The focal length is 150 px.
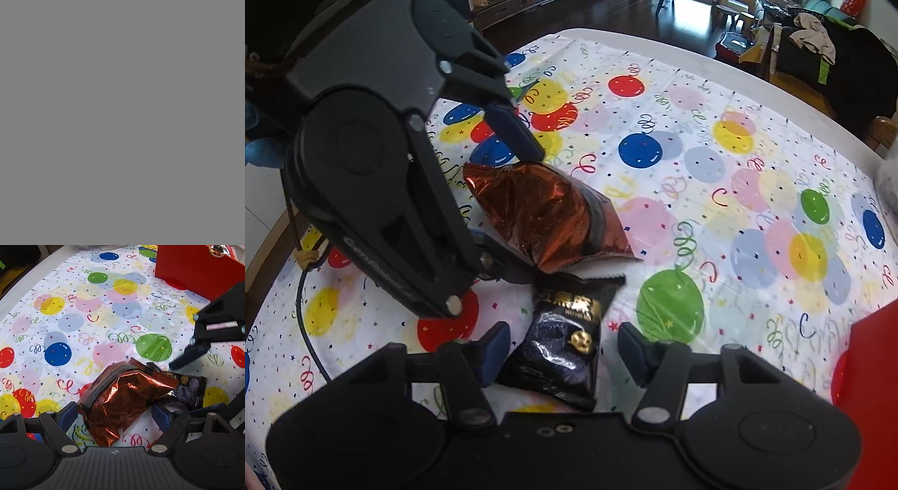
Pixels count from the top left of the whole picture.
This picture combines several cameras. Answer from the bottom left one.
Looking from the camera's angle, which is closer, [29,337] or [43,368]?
[43,368]

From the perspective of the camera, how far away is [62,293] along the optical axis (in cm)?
26.0

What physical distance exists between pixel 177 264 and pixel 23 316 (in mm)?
312

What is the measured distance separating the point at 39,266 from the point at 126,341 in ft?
1.199

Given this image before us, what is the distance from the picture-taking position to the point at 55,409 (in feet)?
0.598

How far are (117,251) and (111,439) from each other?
415 millimetres

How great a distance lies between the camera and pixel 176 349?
0.688 feet

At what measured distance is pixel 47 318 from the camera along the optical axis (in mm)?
239

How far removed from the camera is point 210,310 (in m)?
0.133

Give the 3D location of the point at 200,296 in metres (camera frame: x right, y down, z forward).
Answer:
(0.158, -0.141, 0.252)

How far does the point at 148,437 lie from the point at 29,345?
0.754ft

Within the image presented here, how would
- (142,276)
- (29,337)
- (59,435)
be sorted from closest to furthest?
1. (59,435)
2. (29,337)
3. (142,276)

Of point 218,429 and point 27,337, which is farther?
point 27,337

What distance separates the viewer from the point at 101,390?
0.136 metres

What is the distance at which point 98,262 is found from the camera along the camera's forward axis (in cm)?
29.6

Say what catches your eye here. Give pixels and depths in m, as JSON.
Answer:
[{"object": "red box", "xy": [198, 276], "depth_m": 0.219}, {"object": "copper foil snack bag", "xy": [126, 398], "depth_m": 0.133}, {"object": "black packet", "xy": [189, 388], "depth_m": 0.161}, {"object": "balloon tablecloth", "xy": [75, 323], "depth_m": 0.231}]

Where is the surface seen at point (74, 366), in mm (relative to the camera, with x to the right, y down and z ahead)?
(-66, -1, 204)

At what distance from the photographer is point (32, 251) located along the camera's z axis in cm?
114.3
